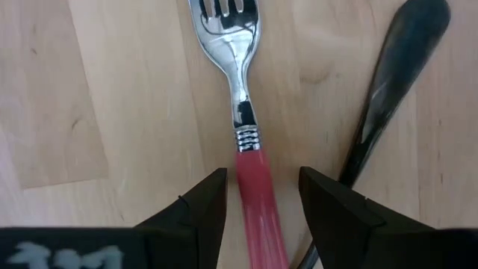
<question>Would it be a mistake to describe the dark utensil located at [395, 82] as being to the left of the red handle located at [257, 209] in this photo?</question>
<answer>Yes.</answer>
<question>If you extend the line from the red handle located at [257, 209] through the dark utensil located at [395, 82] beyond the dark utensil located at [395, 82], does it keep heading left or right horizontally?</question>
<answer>Right.</answer>
